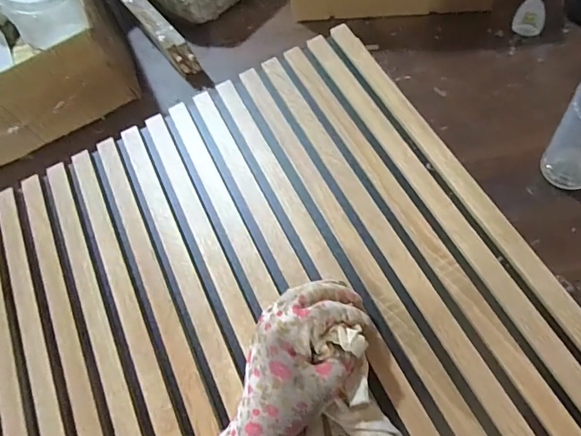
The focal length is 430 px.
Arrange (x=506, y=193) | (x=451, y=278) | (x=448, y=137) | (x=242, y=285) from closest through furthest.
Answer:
(x=451, y=278) < (x=242, y=285) < (x=506, y=193) < (x=448, y=137)

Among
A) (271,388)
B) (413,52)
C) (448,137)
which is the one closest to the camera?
(271,388)

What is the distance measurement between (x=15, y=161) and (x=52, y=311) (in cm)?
35.2

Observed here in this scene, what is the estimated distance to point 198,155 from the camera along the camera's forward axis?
19.35 inches

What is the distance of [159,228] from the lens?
17.98 inches

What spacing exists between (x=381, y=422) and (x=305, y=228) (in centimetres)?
19.1

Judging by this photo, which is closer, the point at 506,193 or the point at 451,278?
the point at 451,278

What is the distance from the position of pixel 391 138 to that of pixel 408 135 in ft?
0.059

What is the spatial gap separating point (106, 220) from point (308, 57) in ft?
0.961

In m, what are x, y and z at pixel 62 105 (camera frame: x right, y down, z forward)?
(-0.312, -0.154, 0.647)

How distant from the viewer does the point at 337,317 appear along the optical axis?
0.322m

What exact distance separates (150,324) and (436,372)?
0.262 metres

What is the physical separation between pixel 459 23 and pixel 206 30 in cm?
39.7

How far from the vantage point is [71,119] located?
2.182 feet

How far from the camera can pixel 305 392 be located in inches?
11.78

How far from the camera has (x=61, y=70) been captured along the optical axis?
0.618m

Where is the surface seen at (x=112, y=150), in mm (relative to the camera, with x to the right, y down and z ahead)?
(-198, -75, 518)

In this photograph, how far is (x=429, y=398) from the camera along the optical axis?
1.080 ft

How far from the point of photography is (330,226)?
41.7cm

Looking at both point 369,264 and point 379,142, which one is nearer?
point 369,264

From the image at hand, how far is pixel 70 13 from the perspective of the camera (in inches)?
23.89

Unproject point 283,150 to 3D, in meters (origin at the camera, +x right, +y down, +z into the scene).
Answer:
(-0.005, -0.072, 0.468)

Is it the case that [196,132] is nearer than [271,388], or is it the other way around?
[271,388]
